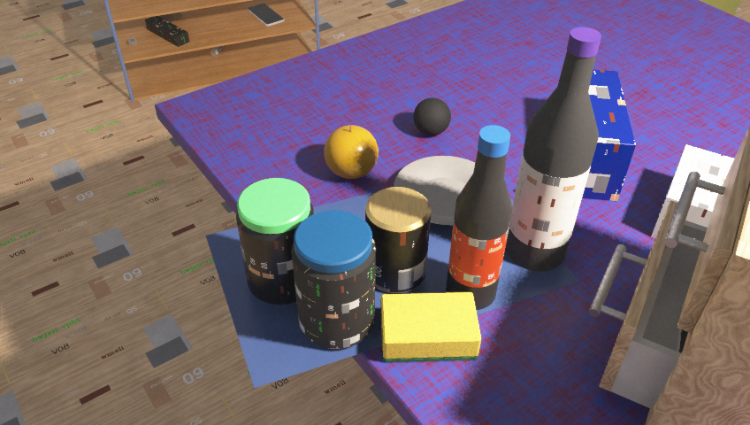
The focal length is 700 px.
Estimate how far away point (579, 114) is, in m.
0.719
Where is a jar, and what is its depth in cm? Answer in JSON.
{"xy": [271, 235], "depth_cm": 73.8}
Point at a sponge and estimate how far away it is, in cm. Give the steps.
Pixel: (429, 327)
Edge pixels: (381, 328), (479, 326)
Span in the image = √((479 − 381)² + (328 − 326)²) = 98 px
Physical span ≈ 10.5 cm
Depth = focal length × physical span / span in the image = 700 × 10.5 / 98 = 75.0 cm
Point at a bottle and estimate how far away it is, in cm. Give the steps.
Pixel: (555, 162)
Edge pixels: (526, 139), (591, 157)
Span in the image = √((591 − 526)² + (157 − 139)²) = 67 px
Physical span ≈ 7.2 cm
Depth = focal length × physical span / span in the image = 700 × 7.2 / 67 = 75.2 cm
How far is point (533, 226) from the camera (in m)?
0.812
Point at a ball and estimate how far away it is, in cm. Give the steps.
Pixel: (432, 116)
Edge pixels: (432, 97), (432, 135)
Span in the image = 135 − 97 = 38 px
Physical span ≈ 5.5 cm
Depth = focal length × physical span / span in the image = 700 × 5.5 / 38 = 101.3 cm
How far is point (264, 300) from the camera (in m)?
0.809
